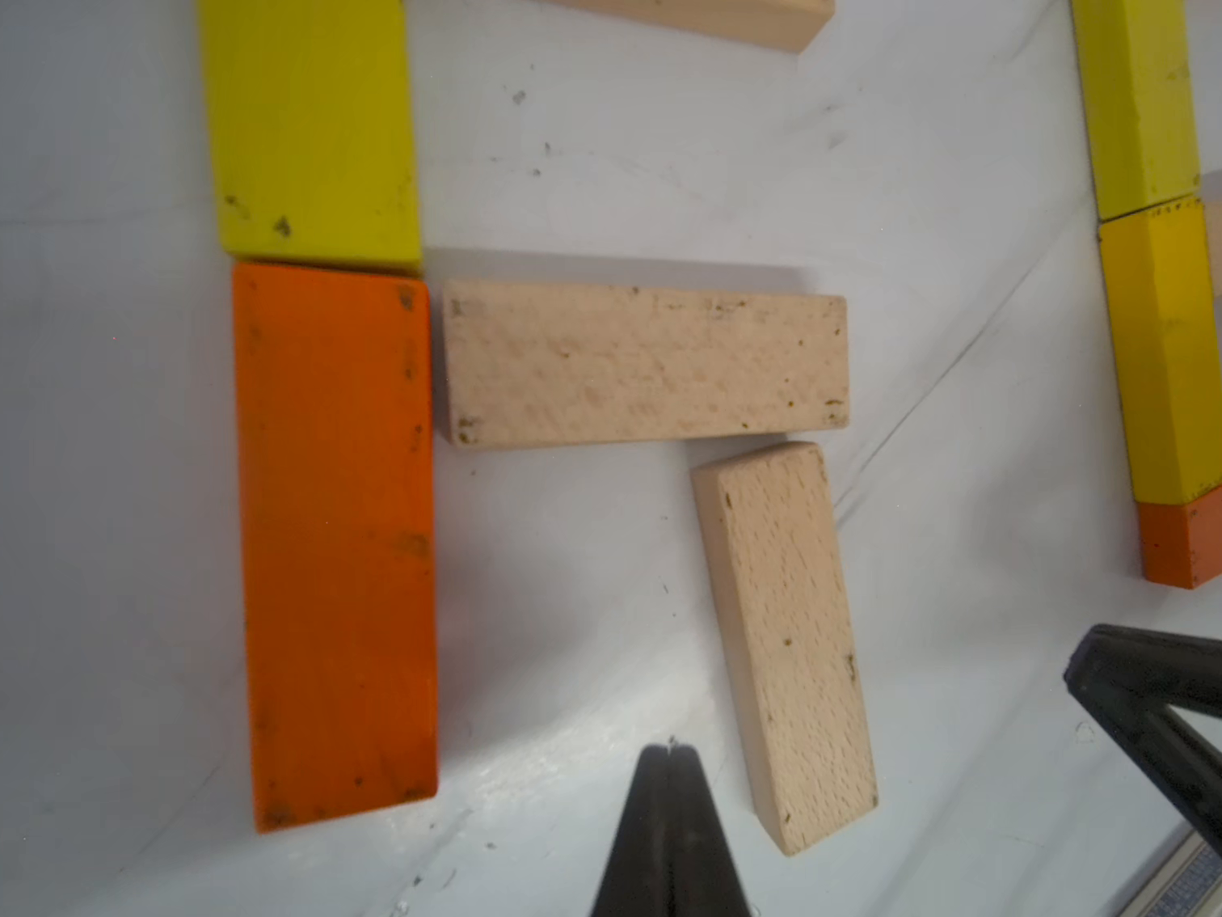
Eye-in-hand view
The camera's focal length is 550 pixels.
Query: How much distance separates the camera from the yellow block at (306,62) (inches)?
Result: 3.4 inches
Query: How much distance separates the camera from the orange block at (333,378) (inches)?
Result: 3.6 inches
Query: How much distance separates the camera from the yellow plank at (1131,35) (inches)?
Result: 6.1 inches
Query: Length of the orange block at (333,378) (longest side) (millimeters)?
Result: 87 millimeters
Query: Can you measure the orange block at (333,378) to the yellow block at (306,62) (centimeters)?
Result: 4.6 centimeters
